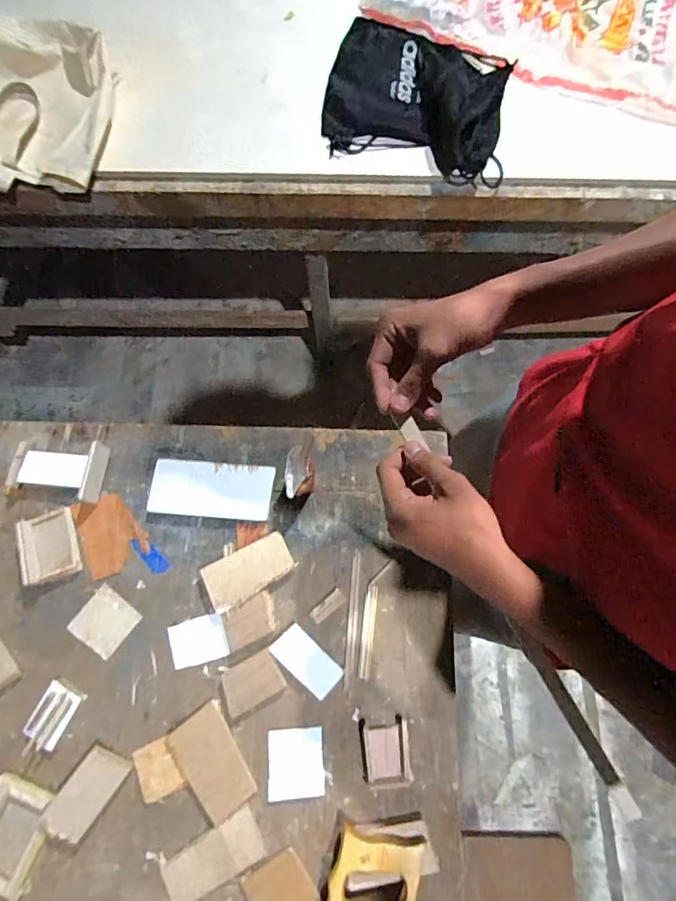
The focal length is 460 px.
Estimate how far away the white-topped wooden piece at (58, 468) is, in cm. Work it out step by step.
Opposite edges: (15, 459), (104, 477)
Physical size ~ 12.8 cm
Apparent size = sqrt((104 - 15)**2 + (477 - 459)**2) = 91 px
Distance = focal length * physical size / apparent size = 460 * 12.8 / 91 = 64.7 cm
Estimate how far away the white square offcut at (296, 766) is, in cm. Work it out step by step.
Opposite edges: (295, 727), (295, 801)
Physical size ~ 9.2 cm
Apparent size = 801 - 727 = 74 px
Distance = focal length * physical size / apparent size = 460 * 9.2 / 74 = 57.2 cm
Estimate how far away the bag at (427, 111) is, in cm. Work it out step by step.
Opposite edges: (327, 82), (501, 123)
Physical size ~ 34.8 cm
Apparent size = sqrt((501 - 327)**2 + (123 - 82)**2) = 179 px
Distance = focal length * physical size / apparent size = 460 * 34.8 / 179 = 89.4 cm
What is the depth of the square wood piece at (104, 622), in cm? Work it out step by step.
Opposite edges: (124, 598), (84, 646)
Physical size ~ 8.1 cm
Apparent size = sqrt((124 - 84)**2 + (646 - 598)**2) = 62 px
Distance = focal length * physical size / apparent size = 460 * 8.1 / 62 = 60.1 cm
